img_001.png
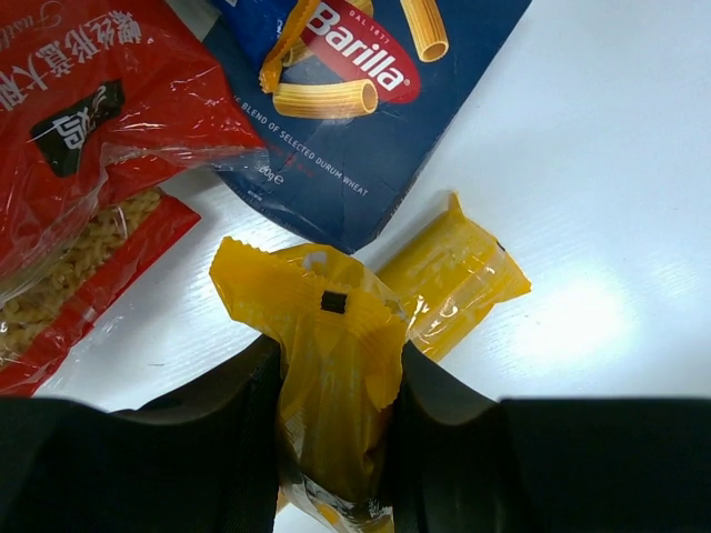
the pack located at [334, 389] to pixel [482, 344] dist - 0.28 m
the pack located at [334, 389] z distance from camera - 0.08 m
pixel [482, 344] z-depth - 0.34 m
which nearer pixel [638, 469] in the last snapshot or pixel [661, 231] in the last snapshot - Pixel [638, 469] in the last snapshot
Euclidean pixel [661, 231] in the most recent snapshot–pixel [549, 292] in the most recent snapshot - 0.11 m
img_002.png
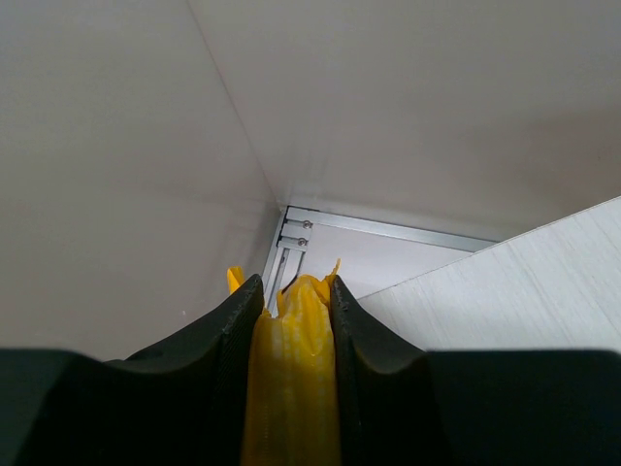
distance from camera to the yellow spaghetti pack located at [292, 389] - 0.10 m
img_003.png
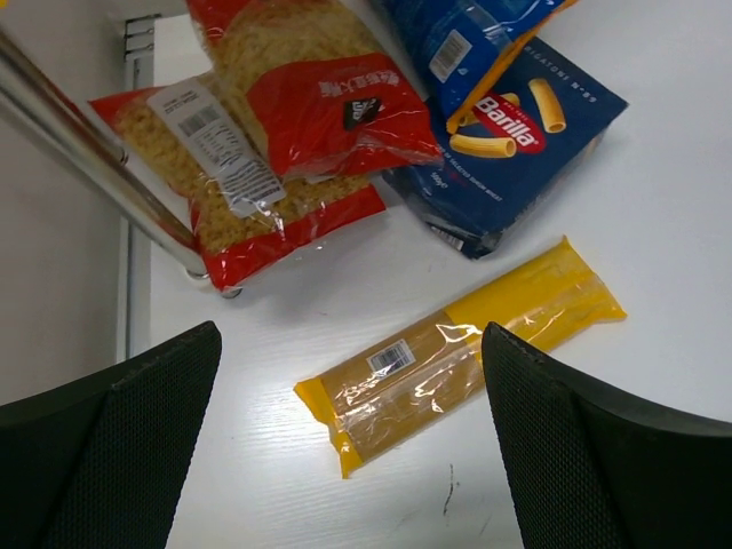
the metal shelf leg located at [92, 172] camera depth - 0.25 m
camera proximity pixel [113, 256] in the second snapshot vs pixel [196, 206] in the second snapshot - Pixel [113, 256] in the second snapshot
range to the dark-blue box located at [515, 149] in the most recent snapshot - 0.41 m
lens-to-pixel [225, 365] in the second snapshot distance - 0.08 m
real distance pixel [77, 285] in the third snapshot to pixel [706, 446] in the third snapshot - 0.53 m
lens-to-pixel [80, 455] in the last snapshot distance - 0.08 m
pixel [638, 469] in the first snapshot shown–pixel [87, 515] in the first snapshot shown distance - 0.04 m
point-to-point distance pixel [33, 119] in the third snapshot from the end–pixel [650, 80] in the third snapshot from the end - 0.41 m
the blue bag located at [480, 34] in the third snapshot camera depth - 0.37 m
